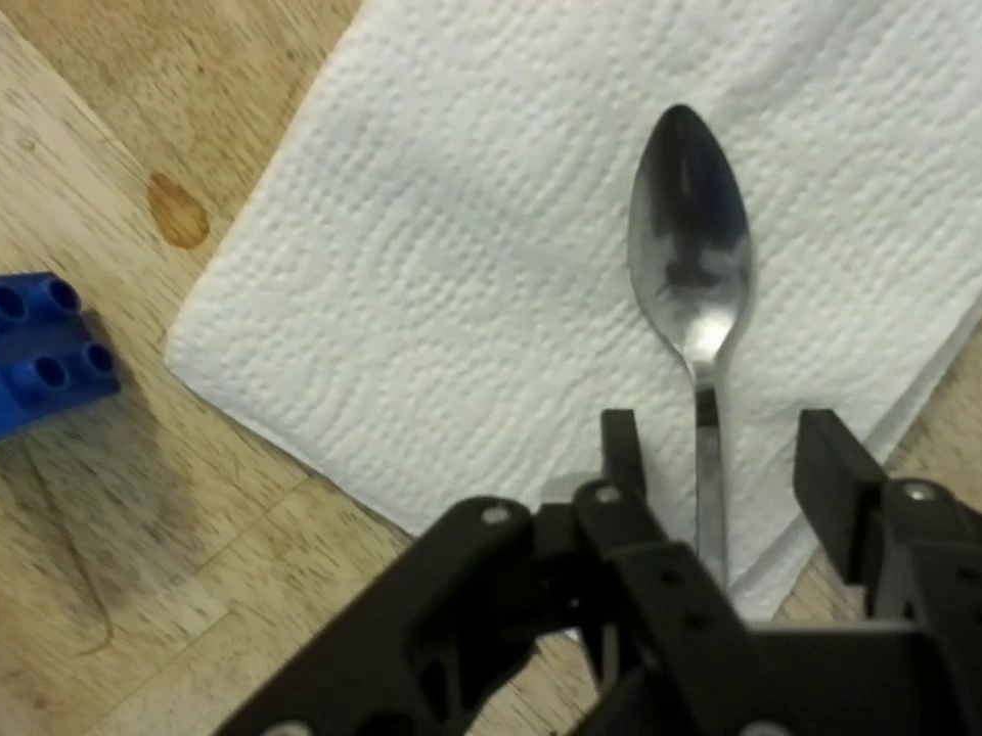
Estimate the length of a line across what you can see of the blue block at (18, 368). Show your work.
Actual size: about 3.3 cm
Opposite edges: (10, 275), (24, 429)
Apparent size = sqrt((24 - 10)^2 + (429 - 275)^2) = 155 px
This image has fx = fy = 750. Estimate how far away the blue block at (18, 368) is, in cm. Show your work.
Depth = focal length * actual size / apparent size = 750 * 3.3 / 155 = 16.0 cm
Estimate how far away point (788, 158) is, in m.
0.160
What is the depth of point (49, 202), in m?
0.174
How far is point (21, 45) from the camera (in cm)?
16.7
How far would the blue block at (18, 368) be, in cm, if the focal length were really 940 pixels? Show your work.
Depth = focal length * actual size / apparent size = 940 * 3.3 / 155 = 20.0 cm
